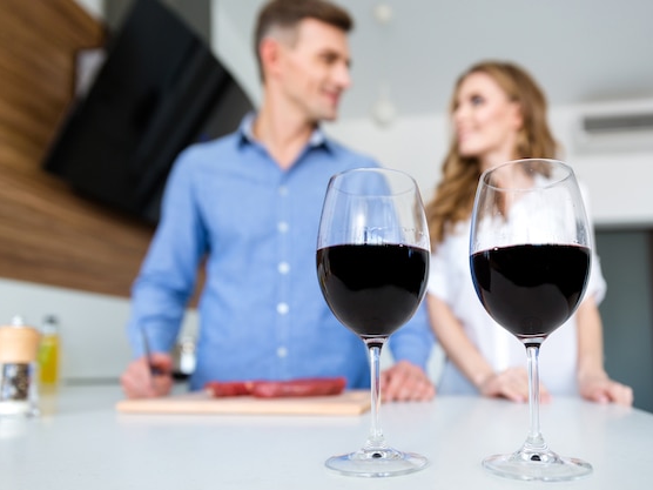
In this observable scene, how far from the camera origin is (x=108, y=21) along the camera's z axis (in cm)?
235

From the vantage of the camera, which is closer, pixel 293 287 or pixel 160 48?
pixel 293 287

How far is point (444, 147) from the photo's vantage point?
17.1ft

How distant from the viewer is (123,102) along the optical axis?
6.75 feet

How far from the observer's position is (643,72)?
4387 millimetres

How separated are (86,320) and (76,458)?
1.71 metres

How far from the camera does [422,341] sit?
1342mm

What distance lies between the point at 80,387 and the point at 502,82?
4.81 ft

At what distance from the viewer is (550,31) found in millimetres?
3759

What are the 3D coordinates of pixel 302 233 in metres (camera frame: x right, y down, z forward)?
(-0.06, -0.03, 1.64)

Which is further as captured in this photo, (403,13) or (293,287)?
(403,13)

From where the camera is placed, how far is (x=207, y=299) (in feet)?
5.41

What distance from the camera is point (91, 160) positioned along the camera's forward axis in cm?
197

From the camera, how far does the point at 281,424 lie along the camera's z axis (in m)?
0.76

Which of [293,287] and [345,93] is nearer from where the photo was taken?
[293,287]

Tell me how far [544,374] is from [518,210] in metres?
1.13

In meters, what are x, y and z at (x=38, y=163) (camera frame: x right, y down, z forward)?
(-0.86, -0.24, 1.92)

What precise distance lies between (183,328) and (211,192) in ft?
5.13

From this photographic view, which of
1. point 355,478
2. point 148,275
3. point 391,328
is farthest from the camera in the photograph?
point 148,275

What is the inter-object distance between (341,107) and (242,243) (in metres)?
3.68

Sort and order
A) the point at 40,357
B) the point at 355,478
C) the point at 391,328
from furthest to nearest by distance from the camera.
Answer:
1. the point at 40,357
2. the point at 391,328
3. the point at 355,478

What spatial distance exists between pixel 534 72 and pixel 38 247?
11.7ft

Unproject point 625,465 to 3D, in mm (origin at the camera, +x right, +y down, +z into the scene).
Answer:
(228, 169, 492)
